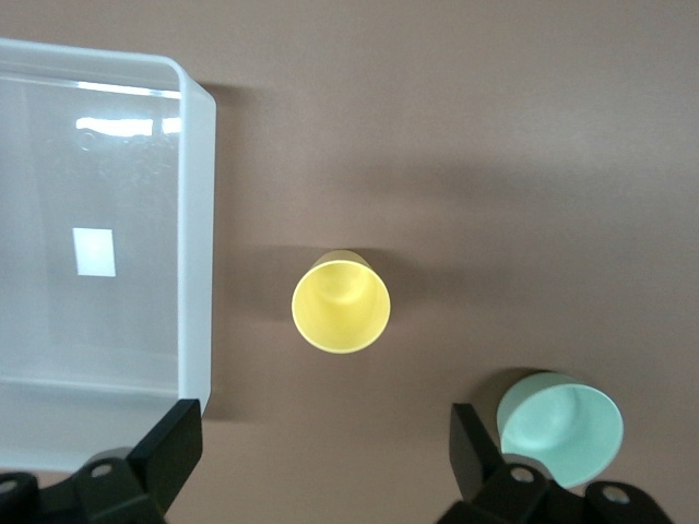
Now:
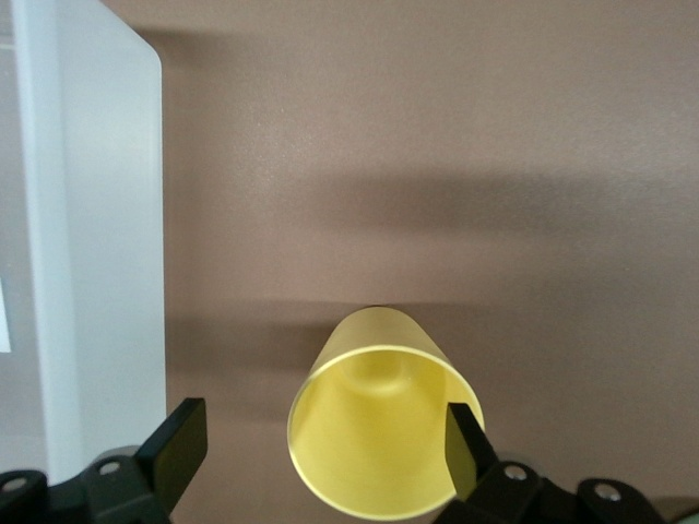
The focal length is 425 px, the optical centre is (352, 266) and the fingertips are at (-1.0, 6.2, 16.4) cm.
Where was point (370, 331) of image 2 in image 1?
[334, 257]
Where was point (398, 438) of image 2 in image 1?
[349, 321]
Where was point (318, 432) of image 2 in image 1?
[306, 314]
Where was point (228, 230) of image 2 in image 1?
[252, 203]
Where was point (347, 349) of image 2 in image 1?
[320, 264]
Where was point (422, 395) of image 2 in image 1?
[363, 301]
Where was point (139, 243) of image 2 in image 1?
[205, 211]
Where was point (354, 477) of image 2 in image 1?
[325, 335]
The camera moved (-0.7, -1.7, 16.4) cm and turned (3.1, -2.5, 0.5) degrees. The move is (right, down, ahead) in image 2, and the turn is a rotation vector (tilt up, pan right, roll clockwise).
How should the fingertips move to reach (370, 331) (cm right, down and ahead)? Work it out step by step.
Same point in image 1: (334, 257)
Lens distortion: small
Corrected for the turn = (334, 257) rotated by (-3.1, 2.5, -0.5) degrees = (353, 280)
Parallax in y = 280 - 331 = -51 px
Pixels from centre = 280 - 266 = 14 px
Depth = (focal length · move down - pixels from centre · move ahead) / parallax = (425 · (-1.7) - 14 · 16.4) / (-51) = (-722.5 - 229.6) / (-51) = -952.1 / (-51) = 18.7 cm
Right of the camera = (x - centre x) · depth / focal length = (370 - 352) · 18.7 / 425 = 0.8 cm
Down from the camera = (y - centre y) · depth / focal length = (331 - 266) · 18.7 / 425 = 2.9 cm
Offset = (right, down, depth) - fingertips = (0.8, 2.9, 18.7) - (-1.0, 6.2, 16.4) = (1.8, -3.3, 2.3) cm
Would the fingertips close on that exact spot? no
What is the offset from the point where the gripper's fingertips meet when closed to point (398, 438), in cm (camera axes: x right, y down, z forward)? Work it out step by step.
Same point in image 1: (349, 321)
Lens distortion: small
Corrected for the turn = (349, 321) rotated by (-3.1, 2.5, -0.5) degrees = (368, 345)
Parallax in y = 345 - 438 = -93 px
Pixels from centre = 345 - 266 = 79 px
Depth = (focal length · move down - pixels from centre · move ahead) / parallax = (425 · (-1.7) - 79 · 16.4) / (-93) = (-722.5 - 1295.6) / (-93) = -2018.1 / (-93) = 21.7 cm
Right of the camera = (x - centre x) · depth / focal length = (398 - 352) · 21.7 / 425 = 2.3 cm
Down from the camera = (y - centre y) · depth / focal length = (438 - 266) · 21.7 / 425 = 8.8 cm
Offset = (right, down, depth) - fingertips = (2.3, 8.8, 21.7) - (-1.0, 6.2, 16.4) = (3.3, 2.6, 5.3) cm
Would the fingertips close on that exact spot? no
